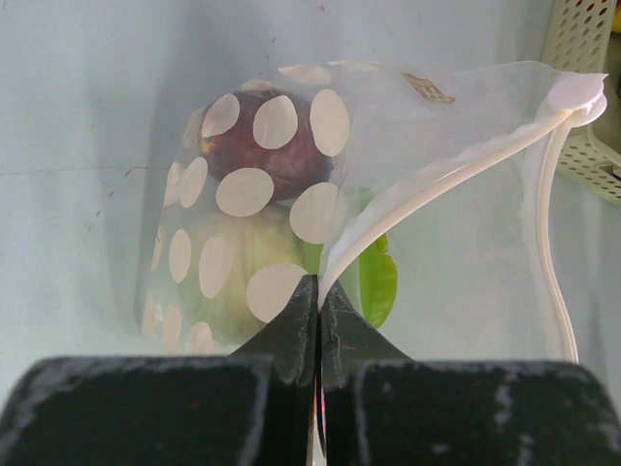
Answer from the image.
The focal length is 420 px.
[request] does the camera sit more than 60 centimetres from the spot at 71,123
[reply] no
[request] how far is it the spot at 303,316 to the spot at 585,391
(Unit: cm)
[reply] 7.6 centimetres
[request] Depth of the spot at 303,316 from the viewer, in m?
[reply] 0.104 metres
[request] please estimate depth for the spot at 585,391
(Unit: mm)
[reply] 32 millimetres
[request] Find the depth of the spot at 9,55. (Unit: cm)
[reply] 27.4 centimetres
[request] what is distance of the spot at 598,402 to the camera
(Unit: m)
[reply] 0.032 metres
